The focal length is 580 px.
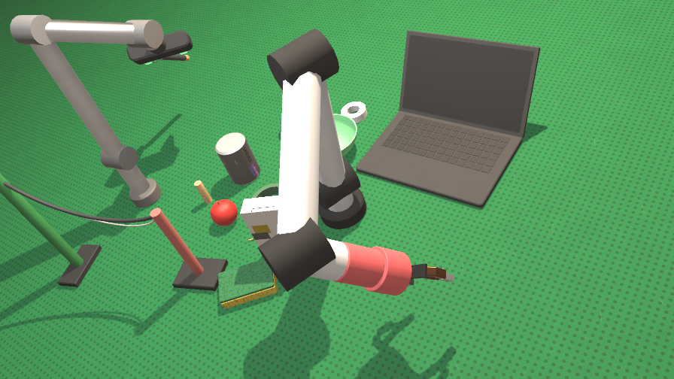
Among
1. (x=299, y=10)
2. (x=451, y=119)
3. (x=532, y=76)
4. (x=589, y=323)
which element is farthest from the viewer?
(x=299, y=10)

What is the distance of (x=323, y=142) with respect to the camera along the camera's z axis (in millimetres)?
1022

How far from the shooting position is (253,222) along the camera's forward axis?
3.648 feet

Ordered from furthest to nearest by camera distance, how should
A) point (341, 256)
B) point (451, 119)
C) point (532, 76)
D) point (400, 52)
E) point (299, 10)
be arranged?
point (299, 10), point (400, 52), point (451, 119), point (532, 76), point (341, 256)

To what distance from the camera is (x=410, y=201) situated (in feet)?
3.992

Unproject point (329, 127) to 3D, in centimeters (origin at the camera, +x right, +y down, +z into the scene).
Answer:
(-1.2, -10.8, 100.3)

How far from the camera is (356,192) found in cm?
122.7

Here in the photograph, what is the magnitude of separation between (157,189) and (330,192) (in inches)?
20.34

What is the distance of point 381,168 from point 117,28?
619 millimetres

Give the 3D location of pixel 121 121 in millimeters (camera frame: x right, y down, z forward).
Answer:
(-643, -203, 1725)

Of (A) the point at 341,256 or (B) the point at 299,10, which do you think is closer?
(A) the point at 341,256

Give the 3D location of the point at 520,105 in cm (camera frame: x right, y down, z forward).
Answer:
(38.9, -17.8, 122.8)

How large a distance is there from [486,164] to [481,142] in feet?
0.225

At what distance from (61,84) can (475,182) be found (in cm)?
87.4

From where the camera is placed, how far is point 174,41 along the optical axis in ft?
4.345

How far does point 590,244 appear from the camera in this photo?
1.039 metres

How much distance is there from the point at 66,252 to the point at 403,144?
0.793 m

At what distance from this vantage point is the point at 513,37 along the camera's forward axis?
1510mm

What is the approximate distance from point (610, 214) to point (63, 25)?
110.1cm

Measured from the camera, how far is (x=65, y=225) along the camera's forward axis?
1.458 m

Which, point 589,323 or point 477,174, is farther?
point 477,174

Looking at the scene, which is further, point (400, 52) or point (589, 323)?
point (400, 52)

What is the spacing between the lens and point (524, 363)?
3.029 feet
